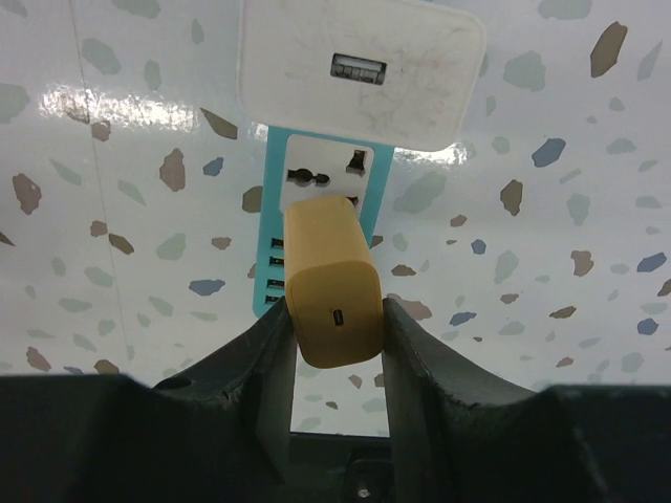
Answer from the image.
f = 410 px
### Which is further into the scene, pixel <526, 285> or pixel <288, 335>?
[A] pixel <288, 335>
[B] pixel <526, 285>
B

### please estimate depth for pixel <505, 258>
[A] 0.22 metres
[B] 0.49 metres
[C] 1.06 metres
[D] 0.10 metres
A

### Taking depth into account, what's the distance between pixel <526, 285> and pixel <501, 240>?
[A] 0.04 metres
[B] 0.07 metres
A

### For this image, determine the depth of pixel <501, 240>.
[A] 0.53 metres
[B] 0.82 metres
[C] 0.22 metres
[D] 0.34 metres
C

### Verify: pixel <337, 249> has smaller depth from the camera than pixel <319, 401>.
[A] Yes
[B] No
A

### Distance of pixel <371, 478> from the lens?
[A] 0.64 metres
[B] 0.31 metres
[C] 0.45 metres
B

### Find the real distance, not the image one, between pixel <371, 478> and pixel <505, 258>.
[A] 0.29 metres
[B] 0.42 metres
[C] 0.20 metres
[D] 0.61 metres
C

